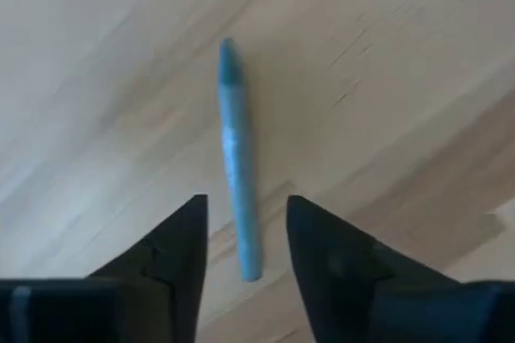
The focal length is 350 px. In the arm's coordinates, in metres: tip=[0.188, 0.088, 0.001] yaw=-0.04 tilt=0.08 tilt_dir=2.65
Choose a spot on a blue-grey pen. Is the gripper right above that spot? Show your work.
Blue-grey pen: at (238, 160)
Where the gripper would land: (253, 187)
Offset right in the picture ~ -0.005 m
Offset up in the picture ~ 0.011 m
Picture right, in the arm's axes = (cos(yaw), sin(yaw)) = (cos(-0.04), sin(-0.04)) = (0.999, -0.040)
Picture up, in the arm's axes = (-sin(yaw), cos(yaw)) = (0.040, 0.999)
Move = offset right * picture right + offset up * picture up = -0.005 * (0.999, -0.040) + 0.011 * (0.040, 0.999) = (-0.005, 0.011) m
Target = tip + move = (0.188, 0.088) + (-0.005, 0.011) = (0.183, 0.099) m
Distance to move = sqrt((-0.005)**2 + 0.011**2) = 0.012 m
Lined up (within 0.02 m)? 0.012 < 0.02, so yes
